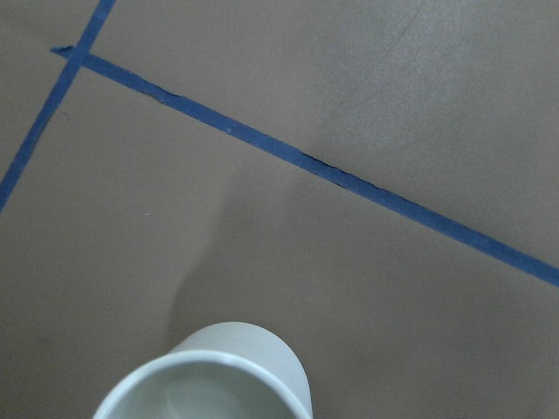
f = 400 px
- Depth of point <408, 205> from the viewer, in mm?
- 243 millimetres.
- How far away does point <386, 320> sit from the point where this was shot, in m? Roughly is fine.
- 0.24 metres.
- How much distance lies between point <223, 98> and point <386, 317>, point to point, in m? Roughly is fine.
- 0.17 metres.
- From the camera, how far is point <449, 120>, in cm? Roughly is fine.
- 24 centimetres.
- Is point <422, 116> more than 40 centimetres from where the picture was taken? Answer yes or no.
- No.
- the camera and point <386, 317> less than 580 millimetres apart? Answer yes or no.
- Yes.
